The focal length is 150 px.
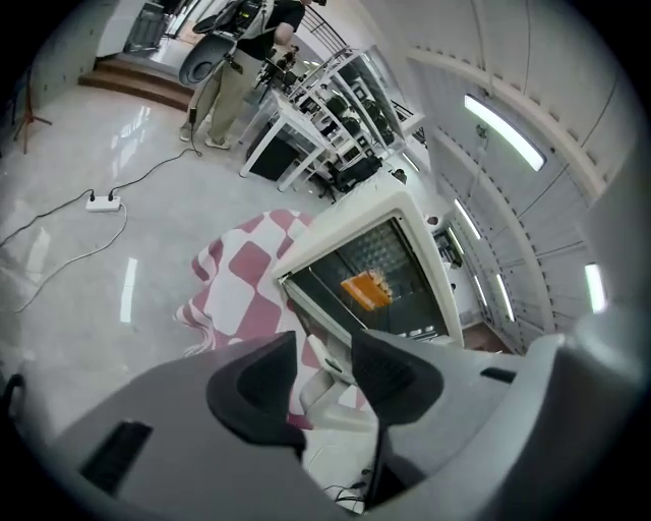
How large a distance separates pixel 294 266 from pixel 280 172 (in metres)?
1.76

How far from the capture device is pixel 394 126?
88.43 inches

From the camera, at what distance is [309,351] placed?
281mm

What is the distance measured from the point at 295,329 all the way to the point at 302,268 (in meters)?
0.13

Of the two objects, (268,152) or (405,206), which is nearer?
(405,206)

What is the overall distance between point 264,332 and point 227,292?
90 mm

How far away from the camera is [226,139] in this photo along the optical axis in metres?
1.33

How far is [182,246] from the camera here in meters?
0.70

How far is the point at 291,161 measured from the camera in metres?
1.55

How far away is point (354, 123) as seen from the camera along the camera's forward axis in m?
1.96

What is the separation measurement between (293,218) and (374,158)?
232.9cm

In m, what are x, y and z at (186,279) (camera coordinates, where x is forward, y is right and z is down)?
(0.663, -0.742, 0.122)

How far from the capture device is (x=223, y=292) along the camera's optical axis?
208 mm

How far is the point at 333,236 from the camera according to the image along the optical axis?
0.19 meters

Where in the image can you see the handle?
(323,356)

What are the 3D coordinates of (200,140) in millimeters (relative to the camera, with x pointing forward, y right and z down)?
(1062, -1232, -1172)

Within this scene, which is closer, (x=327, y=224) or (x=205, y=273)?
(x=327, y=224)

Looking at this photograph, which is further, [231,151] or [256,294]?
[231,151]
